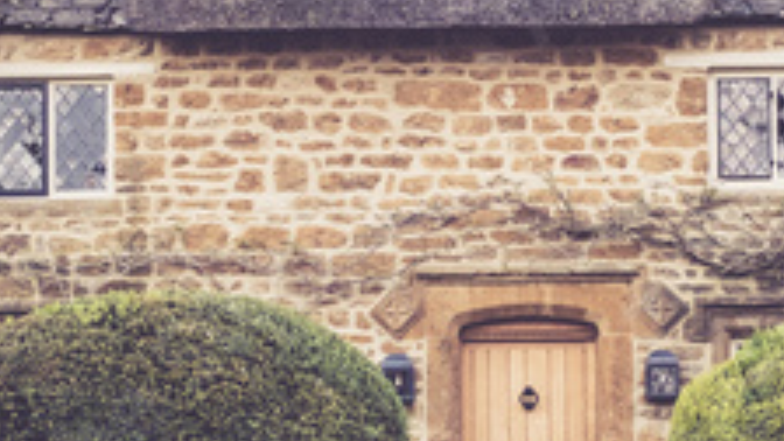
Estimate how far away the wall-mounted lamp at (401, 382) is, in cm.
1173.4
